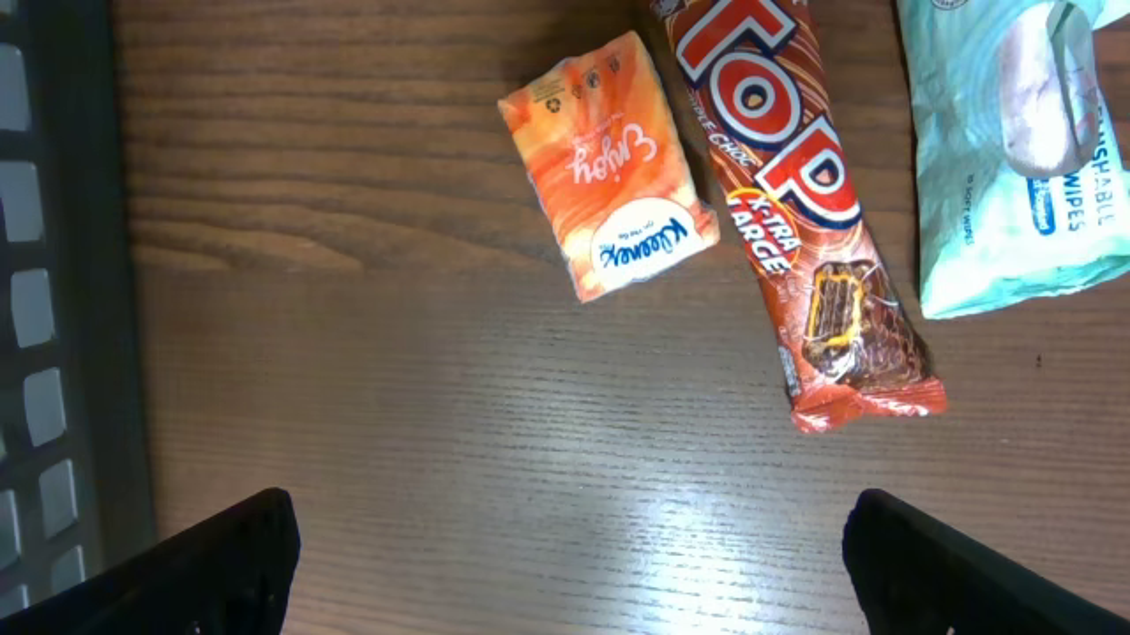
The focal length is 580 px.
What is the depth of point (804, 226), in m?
0.187
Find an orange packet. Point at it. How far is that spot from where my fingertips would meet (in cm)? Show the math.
Where the fingertips would meet: pixel (563, 521), depth ≈ 9.5 cm
Orange packet: pixel (587, 117), depth ≈ 18.3 cm
Forward = object depth - fingertip depth = 18.3 - 9.5 = 8.8 cm
Right of the fingertips ≈ 0.7 cm
Down from the fingertips ≈ -9.8 cm
Total distance = √(forward² + right² + down²) = √(8.8² + 0.7² + (-9.8)²) = 13.2 cm
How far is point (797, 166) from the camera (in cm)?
18.1
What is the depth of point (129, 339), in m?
0.245
